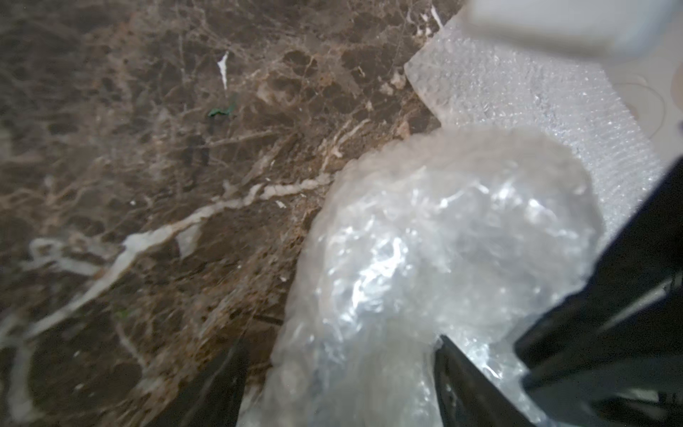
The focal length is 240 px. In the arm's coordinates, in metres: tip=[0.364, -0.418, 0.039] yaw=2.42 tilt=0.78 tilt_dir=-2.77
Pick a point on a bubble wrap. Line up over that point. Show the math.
Bubble wrap: at (477, 80)
Spot straight below the gripper: (317, 333)
Offset right in the image ≈ 0.132 m
Offset up in the image ≈ 0.169 m
Image right, in the arm's axes = (cos(yaw), sin(yaw)) = (cos(2.42), sin(2.42)) = (-0.751, 0.661)
Image up, in the arm's axes = (-sin(yaw), cos(yaw)) = (-0.661, -0.751)
Move = offset right × image right + offset up × image up = 0.132 × (-0.751, 0.661) + 0.169 × (-0.661, -0.751) = (-0.211, -0.040) m
New position = tip + move = (0.364, -0.418) + (-0.211, -0.040) = (0.153, -0.458) m
Distance to move = √((-0.211)² + (-0.040)²) = 0.215 m
Lined up before moving (within 0.02 m)? 0.215 ≥ 0.02, so no
